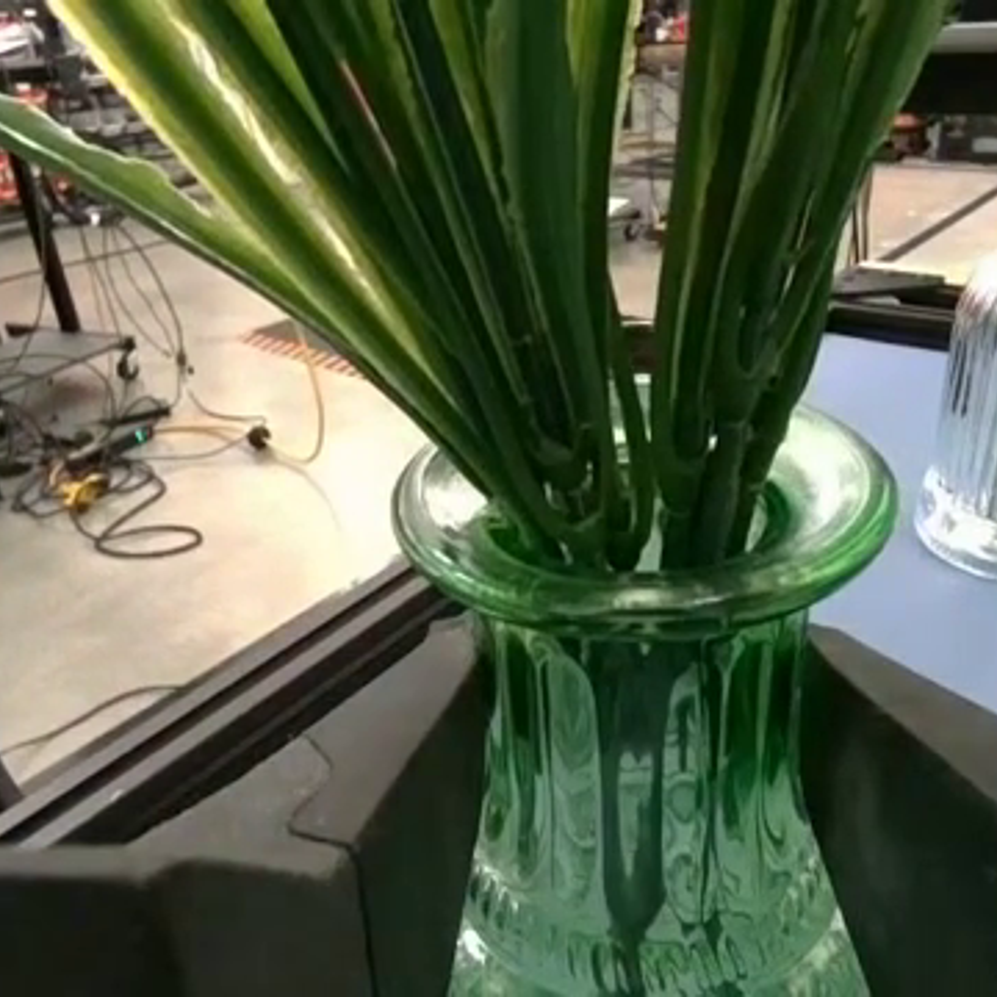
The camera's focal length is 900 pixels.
Query: How distant is the fragile green vase @ (641, 690) from the gripper fingertips?
Result: 0.025m
